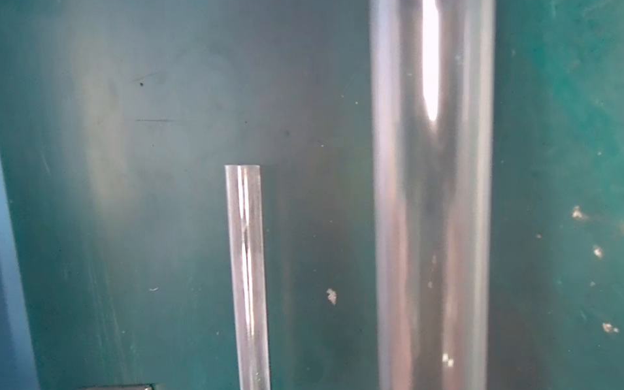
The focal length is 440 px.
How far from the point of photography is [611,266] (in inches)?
4.20

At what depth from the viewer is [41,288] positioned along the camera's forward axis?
46.3cm

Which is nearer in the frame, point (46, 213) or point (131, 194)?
point (131, 194)

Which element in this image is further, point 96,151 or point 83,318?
point 83,318

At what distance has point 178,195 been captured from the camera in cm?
27.7

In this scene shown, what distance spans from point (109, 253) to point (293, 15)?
23.0 cm

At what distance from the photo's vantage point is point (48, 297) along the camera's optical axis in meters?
0.455

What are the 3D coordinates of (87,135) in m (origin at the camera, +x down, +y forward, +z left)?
(-0.036, 0.355, 0.144)

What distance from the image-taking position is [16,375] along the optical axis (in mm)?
526

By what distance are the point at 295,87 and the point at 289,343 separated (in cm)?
11.0

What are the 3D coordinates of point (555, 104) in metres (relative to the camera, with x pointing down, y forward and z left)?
(-0.025, 0.117, -0.070)

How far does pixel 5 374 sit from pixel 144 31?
40.1cm

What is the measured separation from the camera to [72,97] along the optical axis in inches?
14.40

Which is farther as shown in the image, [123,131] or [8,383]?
[8,383]

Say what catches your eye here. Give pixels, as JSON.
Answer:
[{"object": "clear test tube", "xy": [432, 210]}]

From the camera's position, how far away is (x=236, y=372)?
0.829ft

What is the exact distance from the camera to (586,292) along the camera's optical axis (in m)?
0.112

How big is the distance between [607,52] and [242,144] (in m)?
0.166
